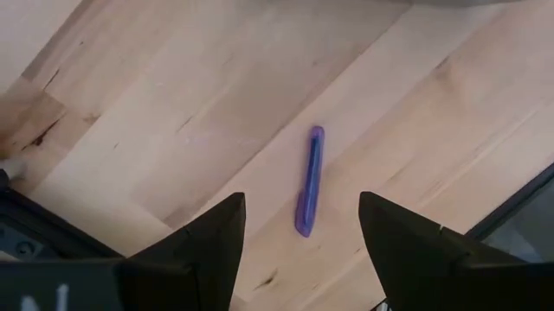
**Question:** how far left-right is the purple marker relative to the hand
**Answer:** 0.012 m to the right

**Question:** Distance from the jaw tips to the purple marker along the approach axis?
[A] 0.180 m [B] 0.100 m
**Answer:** [B] 0.100 m

